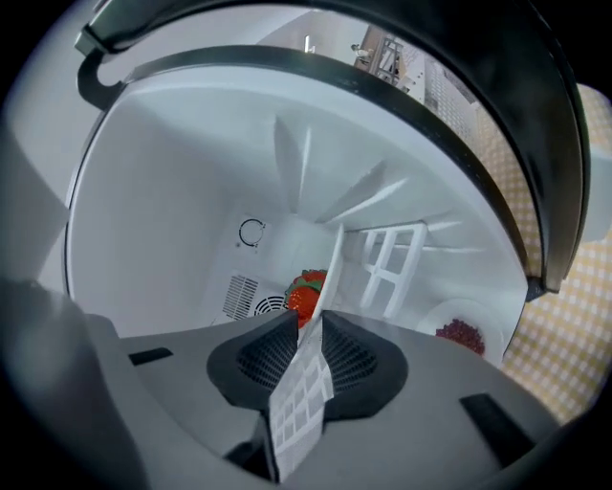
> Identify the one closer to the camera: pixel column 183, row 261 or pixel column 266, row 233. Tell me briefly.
That would be pixel column 183, row 261.
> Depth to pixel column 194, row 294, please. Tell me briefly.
18.0 centimetres, roughly.
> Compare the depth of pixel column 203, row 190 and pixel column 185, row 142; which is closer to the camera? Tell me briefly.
Looks like pixel column 185, row 142.
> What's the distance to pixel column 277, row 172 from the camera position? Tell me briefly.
9.2 centimetres from the camera.
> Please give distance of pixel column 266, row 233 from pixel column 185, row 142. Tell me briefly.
Straight line: 16.7 centimetres.
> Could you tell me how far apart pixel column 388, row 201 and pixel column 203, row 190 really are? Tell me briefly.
Roughly 17.0 centimetres.
